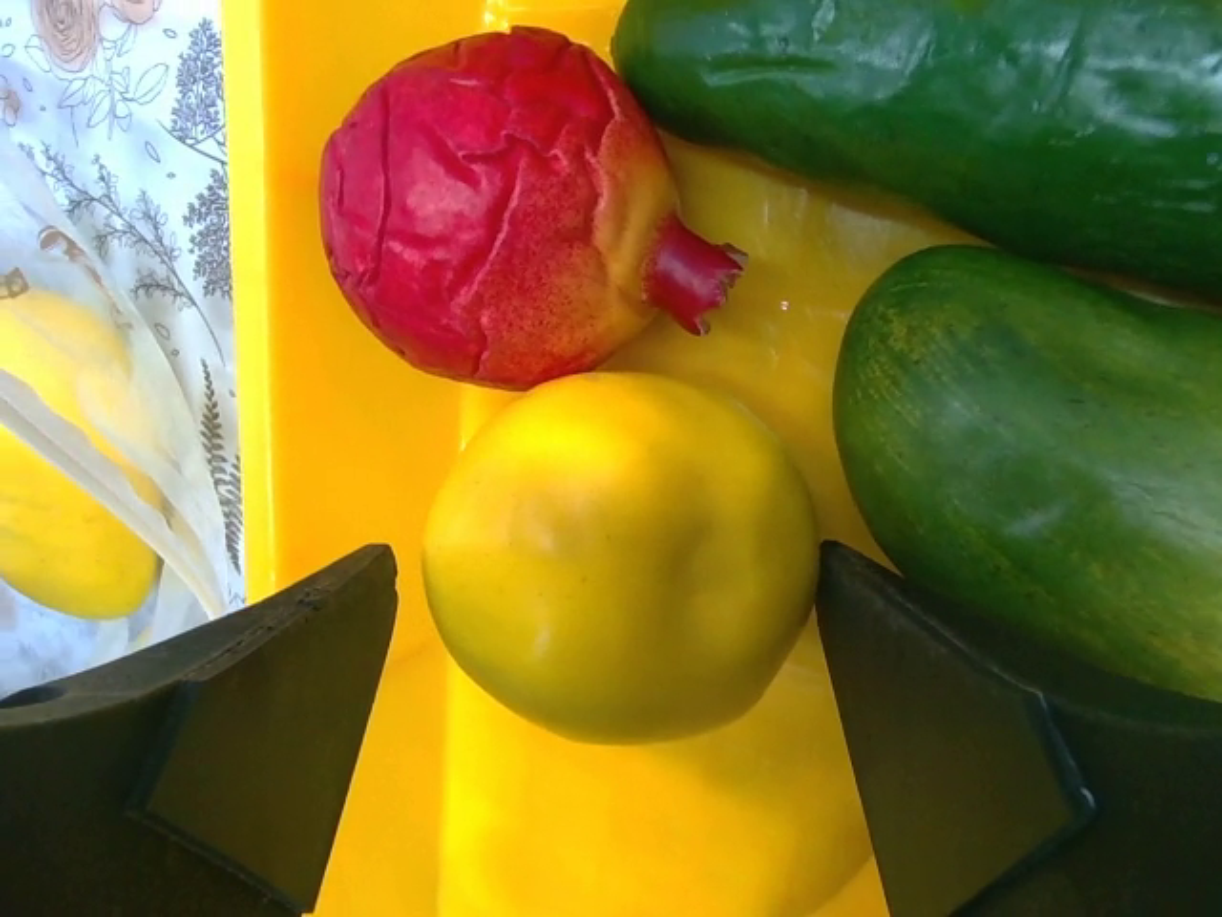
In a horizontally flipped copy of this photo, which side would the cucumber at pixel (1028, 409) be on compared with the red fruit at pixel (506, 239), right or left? left
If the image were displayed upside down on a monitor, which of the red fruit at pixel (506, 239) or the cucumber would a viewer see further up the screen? the cucumber
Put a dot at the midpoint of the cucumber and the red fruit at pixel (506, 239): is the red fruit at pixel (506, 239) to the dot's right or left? left
